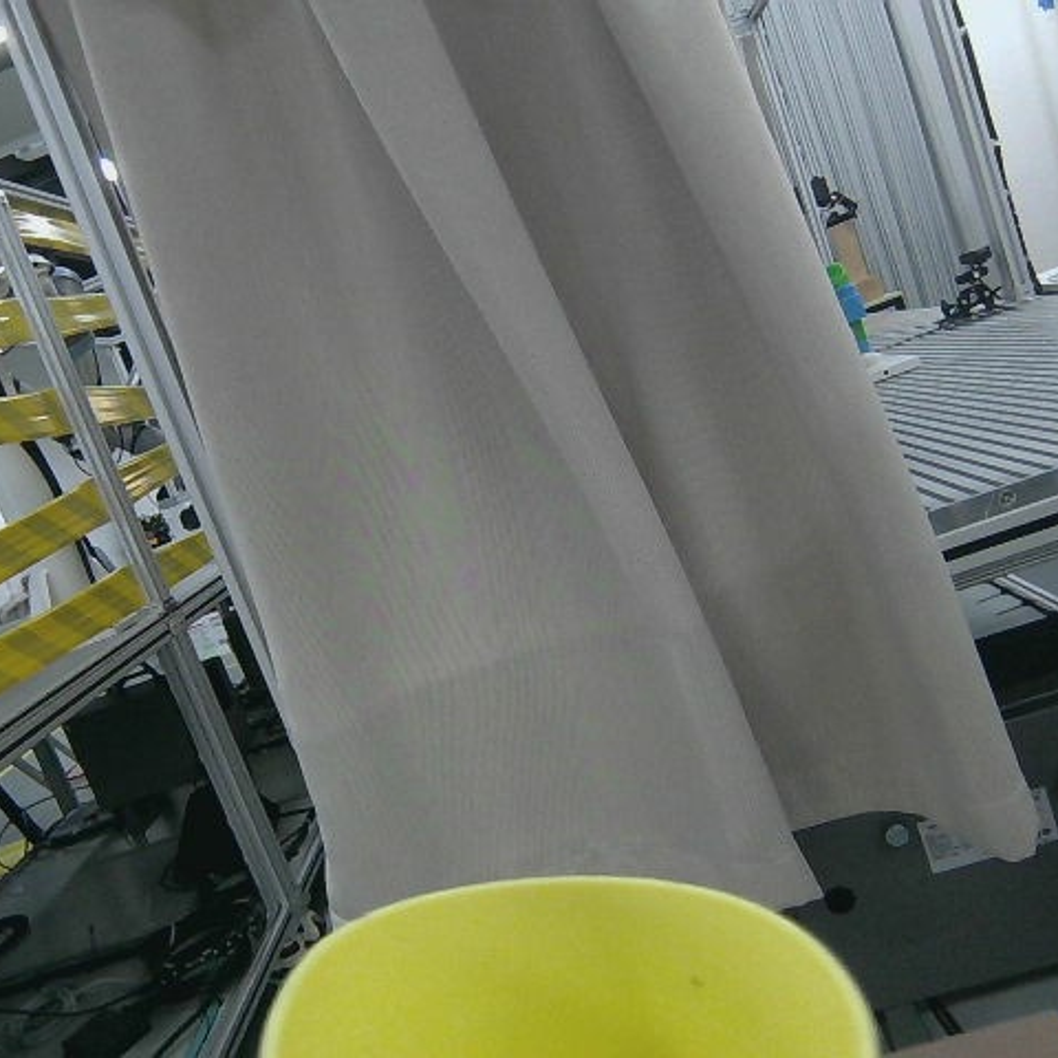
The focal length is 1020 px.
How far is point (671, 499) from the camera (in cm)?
80.4
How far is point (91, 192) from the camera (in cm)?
82.5
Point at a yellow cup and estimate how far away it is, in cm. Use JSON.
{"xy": [677, 986], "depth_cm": 15.6}
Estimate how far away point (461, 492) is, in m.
0.821
